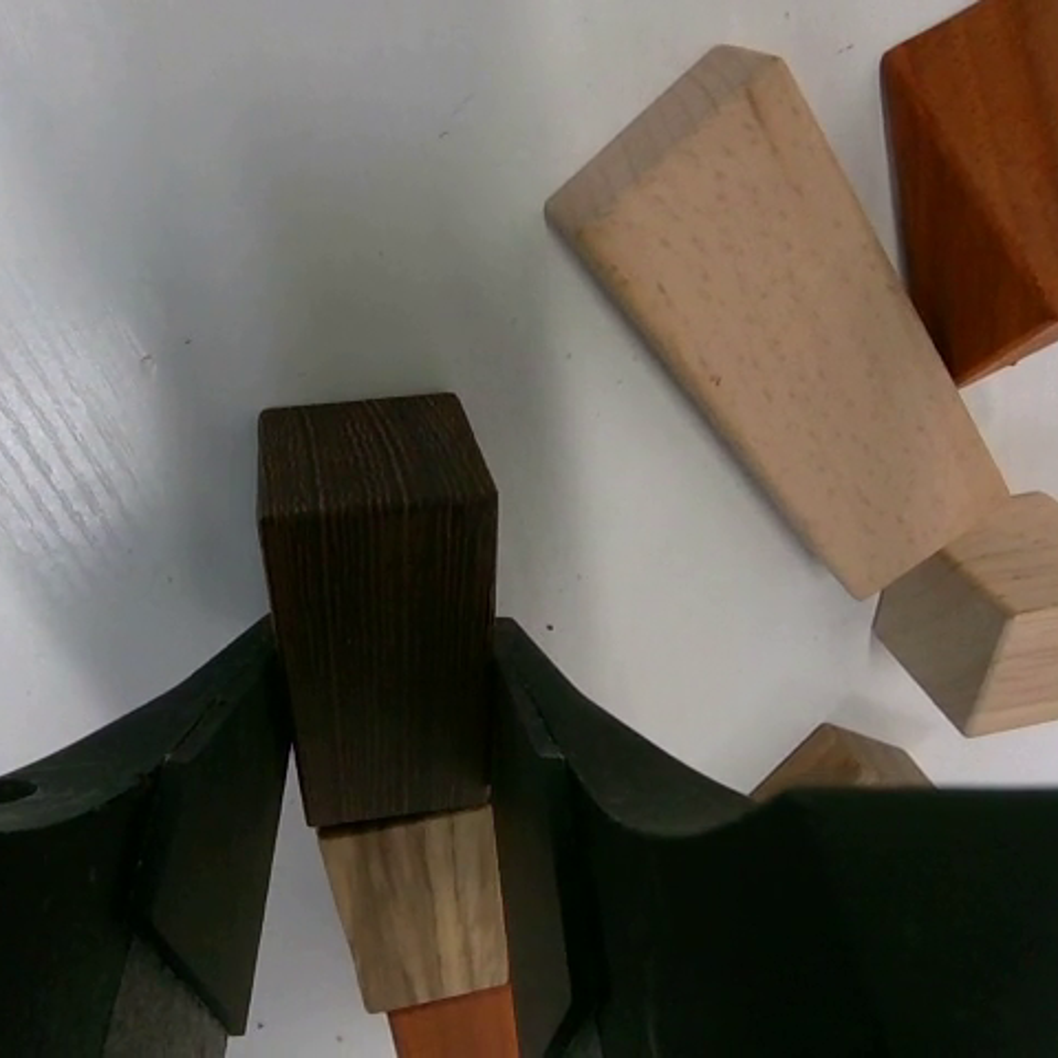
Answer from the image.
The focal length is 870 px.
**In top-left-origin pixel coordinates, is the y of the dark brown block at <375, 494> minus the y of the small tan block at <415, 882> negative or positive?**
negative

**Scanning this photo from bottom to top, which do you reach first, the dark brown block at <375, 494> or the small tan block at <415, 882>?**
the small tan block

